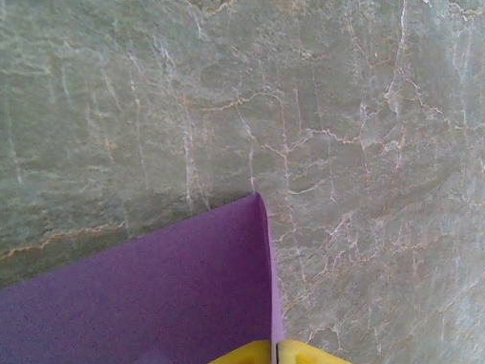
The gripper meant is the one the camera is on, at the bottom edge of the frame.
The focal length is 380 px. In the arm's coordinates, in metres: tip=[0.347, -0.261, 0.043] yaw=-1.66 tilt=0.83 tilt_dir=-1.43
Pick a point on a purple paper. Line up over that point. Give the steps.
Purple paper: at (76, 339)
Spot straight below the gripper: (223, 324)
Offset right in the picture: about -0.038 m
Offset up in the picture: about 0.012 m (measured parallel to the ground, though from here the point appears below the landing spot)
Picture right, in the arm's axes = (cos(yaw), sin(yaw)) = (cos(-1.66), sin(-1.66)) = (-0.089, -0.996)
Picture up, in the arm's axes = (-sin(yaw), cos(yaw)) = (0.996, -0.089)
Move = offset right * picture right + offset up * picture up = -0.038 * (-0.089, -0.996) + 0.012 * (0.996, -0.089) = (0.015, 0.037) m
Target = tip + move = (0.347, -0.261) + (0.015, 0.037) = (0.362, -0.224) m
Length of the move = sqrt(0.015^2 + 0.037^2) = 0.040 m
Lined up before moving (within 0.02 m)? 0.040 >= 0.02, so no
